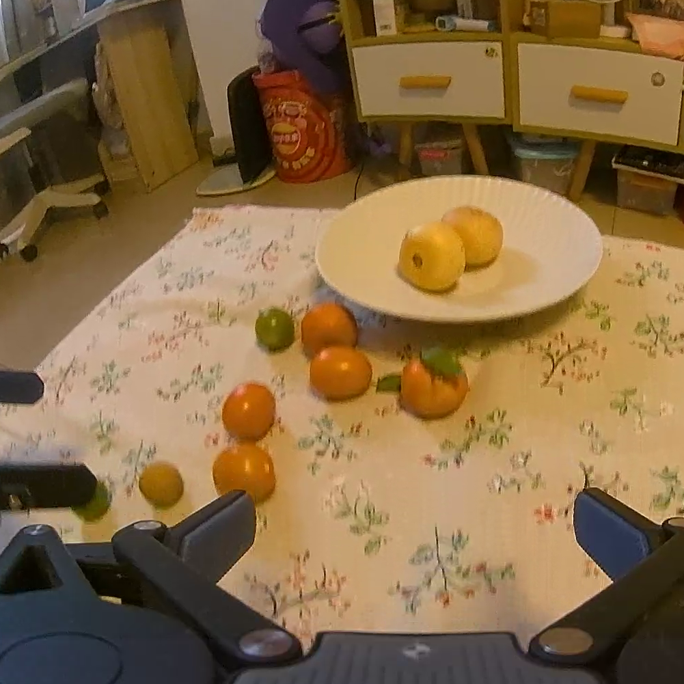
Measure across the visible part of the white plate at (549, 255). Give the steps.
Real size ≈ 21.0 cm
Edges: (316, 249), (602, 249)
Size in the image = 602 - 316 = 286 px
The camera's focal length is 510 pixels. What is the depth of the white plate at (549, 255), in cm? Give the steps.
Depth = focal length · real size / size in the image = 510 · 21.0 / 286 = 37.4 cm
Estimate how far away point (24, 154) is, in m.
1.364
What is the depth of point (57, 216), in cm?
158.1
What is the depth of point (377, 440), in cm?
29.1
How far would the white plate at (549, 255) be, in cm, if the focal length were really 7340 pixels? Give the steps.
Depth = focal length · real size / size in the image = 7340 · 21.0 / 286 = 539.0 cm
